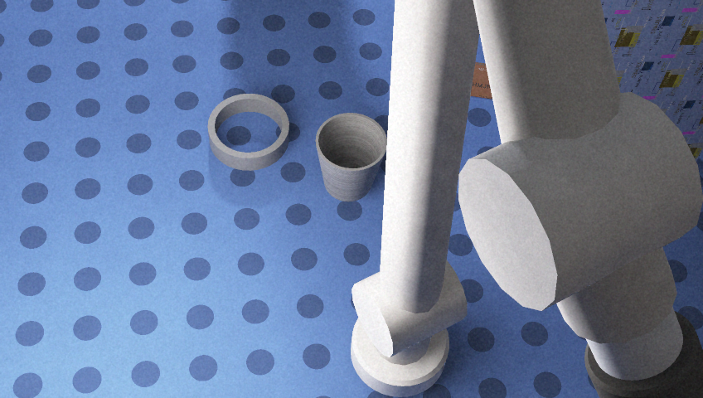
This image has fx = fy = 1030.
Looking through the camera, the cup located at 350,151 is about 114.9 cm away.
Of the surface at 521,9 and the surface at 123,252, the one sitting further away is the surface at 123,252.
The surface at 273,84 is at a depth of 122.4 cm.
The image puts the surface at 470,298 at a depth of 108.0 cm.
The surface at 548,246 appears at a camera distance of 42.1 cm.
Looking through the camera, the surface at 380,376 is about 98.9 cm away.
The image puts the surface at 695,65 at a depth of 101.5 cm.
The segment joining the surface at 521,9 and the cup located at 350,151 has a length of 70.3 cm.
